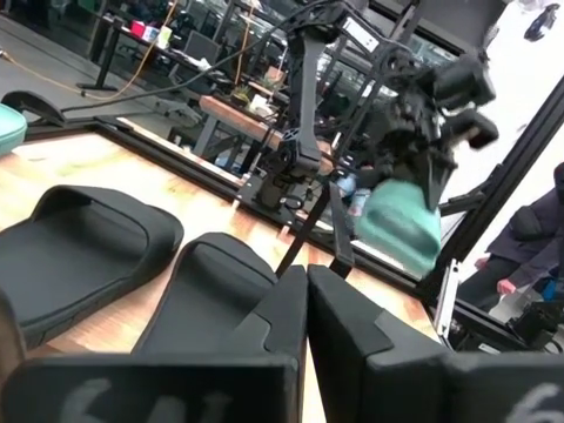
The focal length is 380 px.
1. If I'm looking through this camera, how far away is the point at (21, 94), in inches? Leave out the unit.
24.1
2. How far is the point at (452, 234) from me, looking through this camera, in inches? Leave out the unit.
29.7
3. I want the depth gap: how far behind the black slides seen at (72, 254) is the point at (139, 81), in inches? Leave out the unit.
169.8
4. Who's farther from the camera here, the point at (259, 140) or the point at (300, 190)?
point at (259, 140)
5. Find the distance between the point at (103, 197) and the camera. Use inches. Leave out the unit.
12.0
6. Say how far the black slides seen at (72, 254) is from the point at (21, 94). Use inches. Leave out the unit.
19.4
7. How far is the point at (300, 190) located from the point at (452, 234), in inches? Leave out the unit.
12.3
